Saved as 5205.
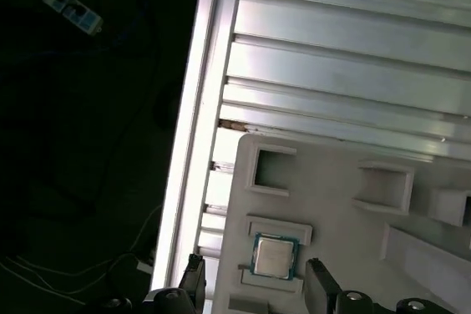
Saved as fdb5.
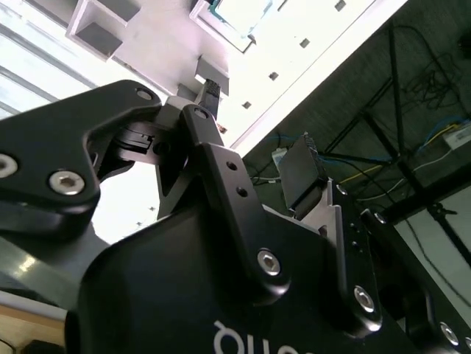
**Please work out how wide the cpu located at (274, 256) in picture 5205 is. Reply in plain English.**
Approximately 37 millimetres.

